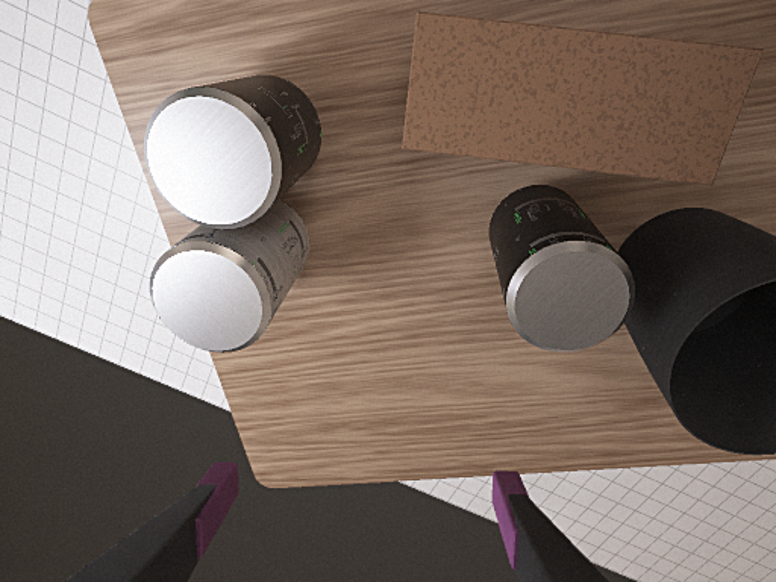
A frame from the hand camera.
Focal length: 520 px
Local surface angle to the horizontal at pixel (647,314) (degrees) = 88
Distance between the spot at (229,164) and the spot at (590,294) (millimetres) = 198
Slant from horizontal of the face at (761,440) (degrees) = 90
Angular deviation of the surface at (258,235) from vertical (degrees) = 0
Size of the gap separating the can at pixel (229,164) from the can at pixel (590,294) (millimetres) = 131
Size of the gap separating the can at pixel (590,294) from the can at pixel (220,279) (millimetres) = 135
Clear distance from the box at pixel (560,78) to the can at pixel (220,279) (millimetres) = 109
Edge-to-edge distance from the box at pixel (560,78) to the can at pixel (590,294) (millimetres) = 34
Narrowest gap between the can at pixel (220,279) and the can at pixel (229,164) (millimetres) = 9
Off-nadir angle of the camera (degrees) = 26
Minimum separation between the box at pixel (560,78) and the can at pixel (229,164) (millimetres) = 64
